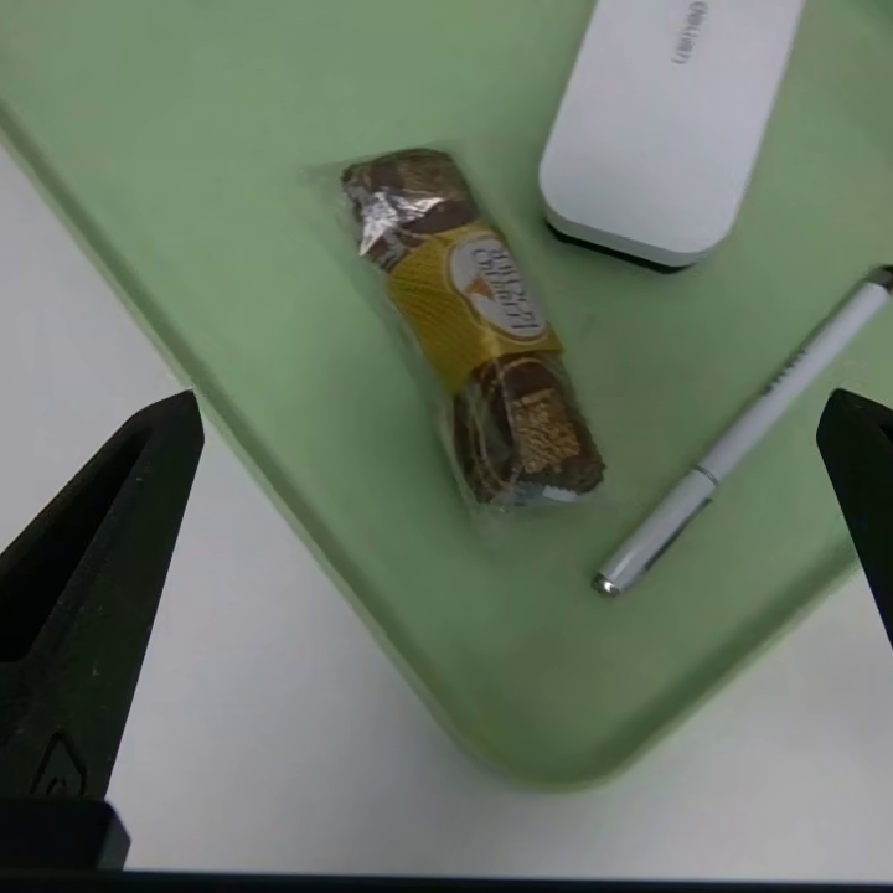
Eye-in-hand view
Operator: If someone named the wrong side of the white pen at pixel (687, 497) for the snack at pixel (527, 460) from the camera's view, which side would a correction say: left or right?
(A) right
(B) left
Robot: B
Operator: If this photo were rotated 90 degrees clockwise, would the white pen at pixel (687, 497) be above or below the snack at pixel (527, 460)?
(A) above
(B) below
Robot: B
